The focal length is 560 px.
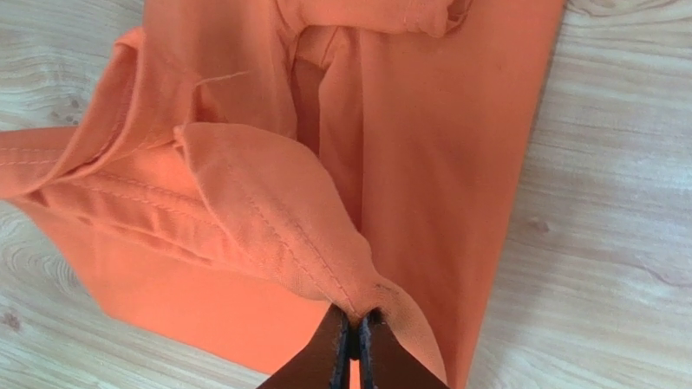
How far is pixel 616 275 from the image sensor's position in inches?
9.50

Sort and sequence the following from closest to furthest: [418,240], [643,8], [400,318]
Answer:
[400,318] → [643,8] → [418,240]

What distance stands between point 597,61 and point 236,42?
0.164 metres

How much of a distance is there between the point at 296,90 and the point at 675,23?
0.164 meters

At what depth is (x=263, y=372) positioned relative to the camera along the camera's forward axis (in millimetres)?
324

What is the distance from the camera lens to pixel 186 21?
28.3cm

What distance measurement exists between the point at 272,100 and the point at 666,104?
17.1cm

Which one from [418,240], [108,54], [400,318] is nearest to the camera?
[400,318]

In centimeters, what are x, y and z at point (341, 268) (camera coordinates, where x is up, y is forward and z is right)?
(-1.8, 13.5, -0.1)

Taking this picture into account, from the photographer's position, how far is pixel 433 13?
236 mm

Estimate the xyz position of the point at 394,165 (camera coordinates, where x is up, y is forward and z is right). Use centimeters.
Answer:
(1.3, 26.1, 2.3)

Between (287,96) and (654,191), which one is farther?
(287,96)

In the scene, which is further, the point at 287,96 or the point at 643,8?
the point at 287,96

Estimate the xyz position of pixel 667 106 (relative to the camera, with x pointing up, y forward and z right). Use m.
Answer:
(0.035, 0.224, 0.130)

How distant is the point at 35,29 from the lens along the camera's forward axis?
34.7 centimetres

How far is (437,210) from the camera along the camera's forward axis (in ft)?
0.852

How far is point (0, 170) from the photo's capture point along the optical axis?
0.197 m

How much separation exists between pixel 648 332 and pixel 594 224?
2.13 inches

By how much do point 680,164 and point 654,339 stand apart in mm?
78

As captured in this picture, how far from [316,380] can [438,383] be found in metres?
0.019

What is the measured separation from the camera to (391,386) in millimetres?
85

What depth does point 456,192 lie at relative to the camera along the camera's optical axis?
25.6cm

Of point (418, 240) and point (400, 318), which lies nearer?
point (400, 318)
